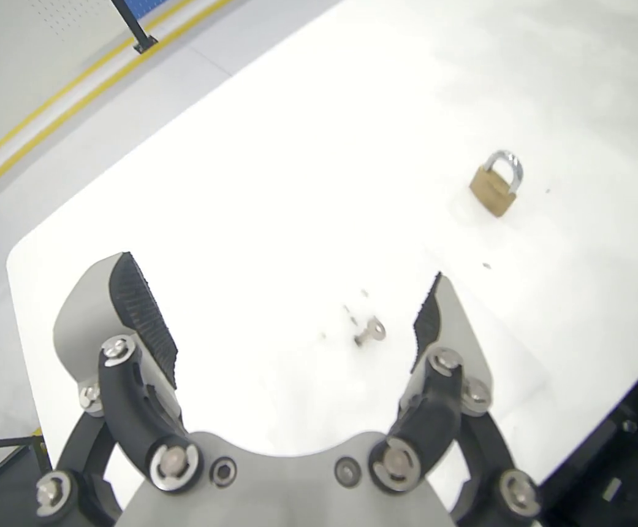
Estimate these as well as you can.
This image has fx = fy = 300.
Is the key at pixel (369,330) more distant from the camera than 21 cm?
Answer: yes
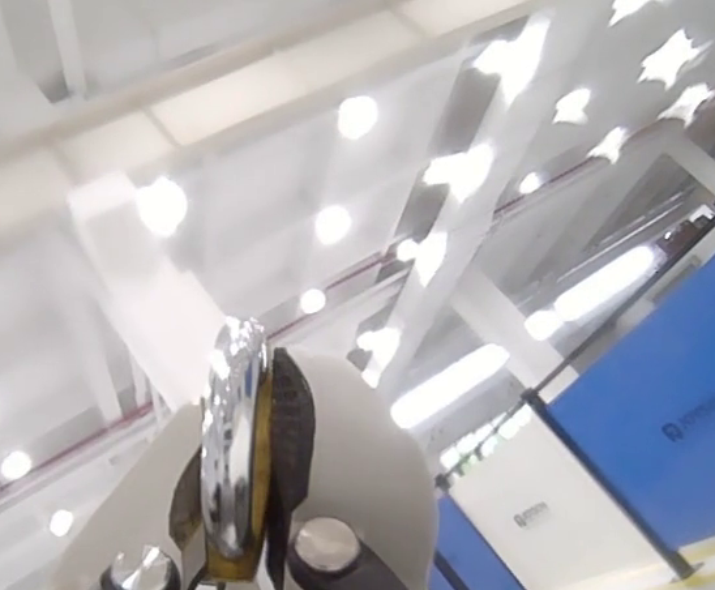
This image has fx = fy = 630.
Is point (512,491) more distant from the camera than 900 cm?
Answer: no
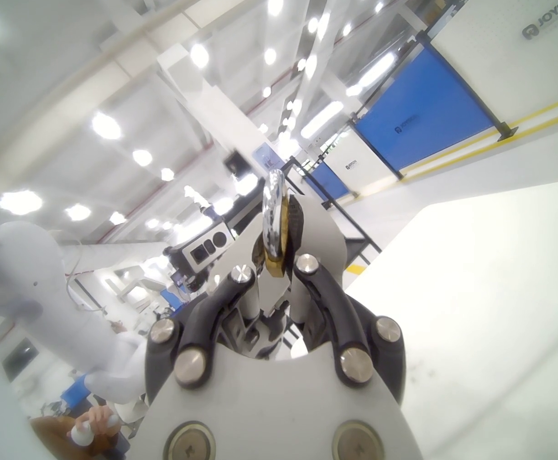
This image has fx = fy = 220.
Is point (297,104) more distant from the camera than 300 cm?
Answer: yes
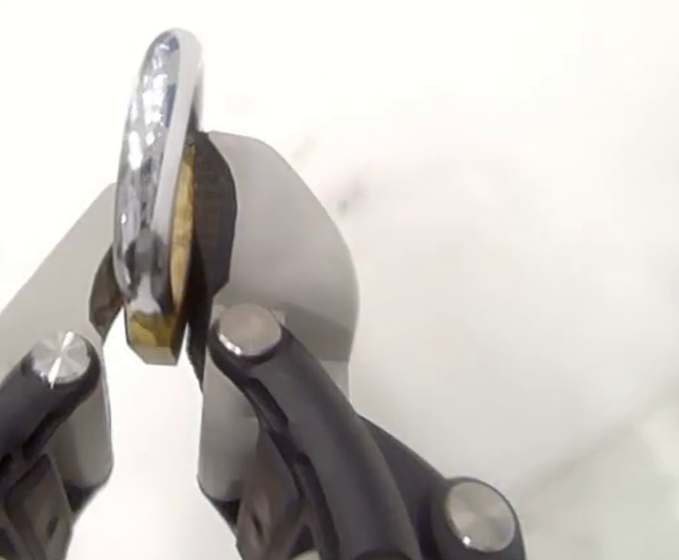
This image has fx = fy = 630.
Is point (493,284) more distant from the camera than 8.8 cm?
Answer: yes
